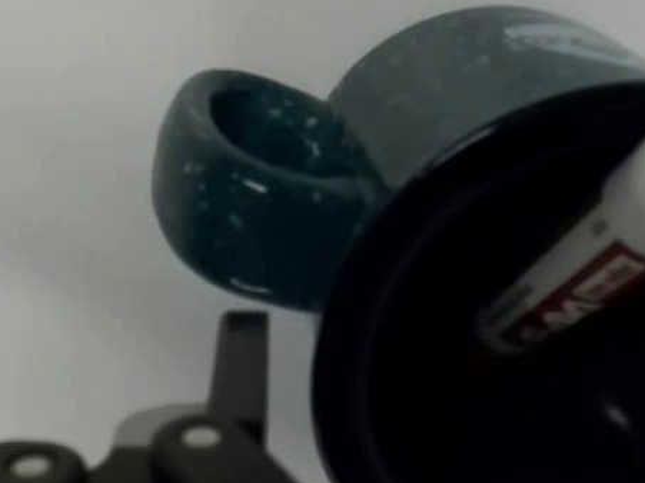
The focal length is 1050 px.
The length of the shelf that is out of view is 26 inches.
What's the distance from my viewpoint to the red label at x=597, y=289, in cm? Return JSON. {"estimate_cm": 18.9}
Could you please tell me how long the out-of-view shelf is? The shelf is 26 inches long.
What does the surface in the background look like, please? A plain, pale grey-white surface
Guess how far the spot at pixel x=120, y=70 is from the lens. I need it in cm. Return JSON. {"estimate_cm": 24.6}
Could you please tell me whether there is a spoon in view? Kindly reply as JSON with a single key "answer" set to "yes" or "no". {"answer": "no"}
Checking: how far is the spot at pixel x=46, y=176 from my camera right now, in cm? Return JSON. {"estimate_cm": 25.5}
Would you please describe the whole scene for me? A dark teal, speckled mug with a thick handle fills much of the right side of the view, and a white marker-like object with a red label is inside it. Part of a black gripper shows at the lower left. The background is plain and pale, and the lighting is dim.
